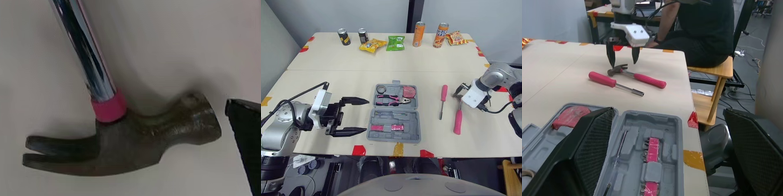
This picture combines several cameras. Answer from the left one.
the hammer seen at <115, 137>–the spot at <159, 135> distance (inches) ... 0.6
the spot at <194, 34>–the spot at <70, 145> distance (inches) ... 2.3
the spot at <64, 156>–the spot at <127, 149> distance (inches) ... 0.9
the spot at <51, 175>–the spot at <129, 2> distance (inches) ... 2.9
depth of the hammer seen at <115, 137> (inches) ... 4.8
